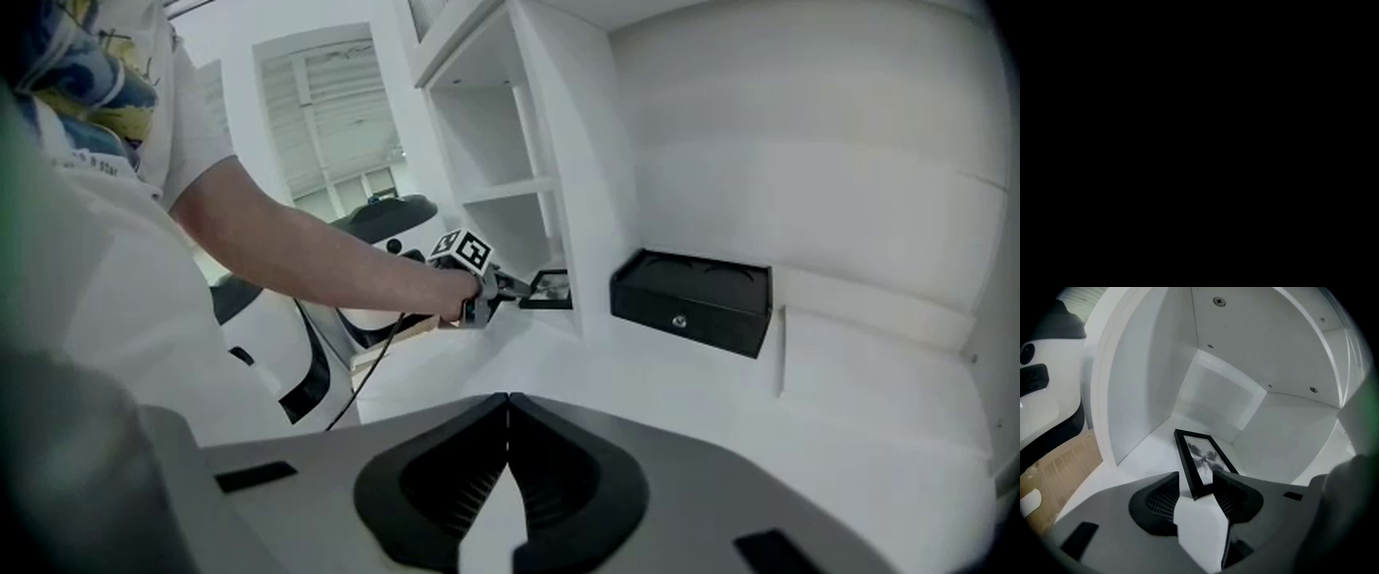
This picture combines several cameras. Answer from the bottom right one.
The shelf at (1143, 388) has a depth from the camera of 8.0 centimeters.
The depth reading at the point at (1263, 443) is 17.9 centimeters.
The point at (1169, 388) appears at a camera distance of 15.5 centimeters.
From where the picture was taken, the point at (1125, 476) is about 7.8 centimeters away.
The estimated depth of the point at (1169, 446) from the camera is 15.6 centimeters.
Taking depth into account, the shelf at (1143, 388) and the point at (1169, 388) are 8.3 centimeters apart.
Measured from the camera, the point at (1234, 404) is 26.6 centimeters away.
